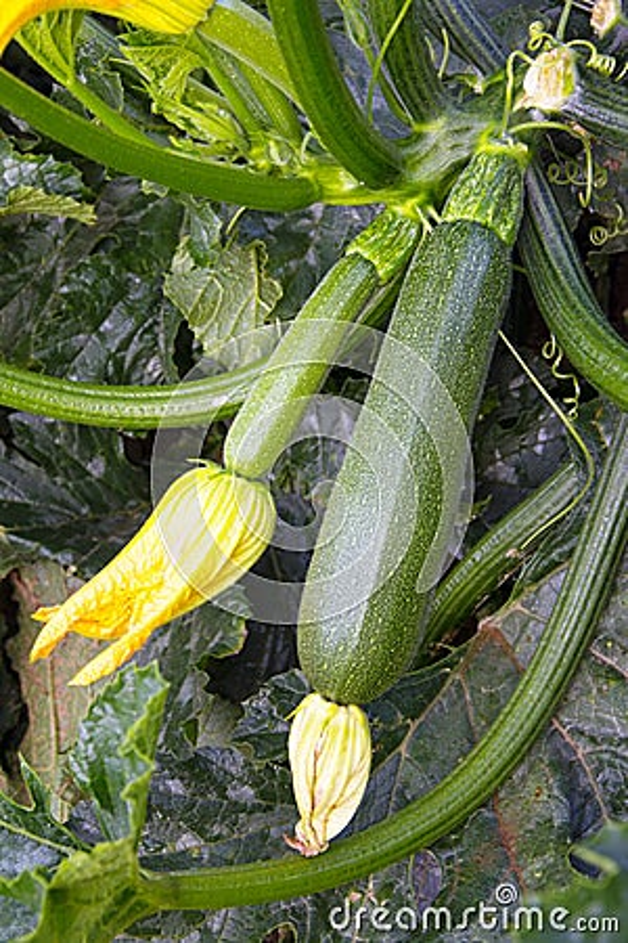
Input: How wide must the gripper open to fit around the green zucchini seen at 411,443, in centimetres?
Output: 4
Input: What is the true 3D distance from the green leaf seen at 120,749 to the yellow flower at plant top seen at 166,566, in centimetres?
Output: 8
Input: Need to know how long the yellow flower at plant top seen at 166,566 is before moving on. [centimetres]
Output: 10
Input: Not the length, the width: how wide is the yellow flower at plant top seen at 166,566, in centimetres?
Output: 3
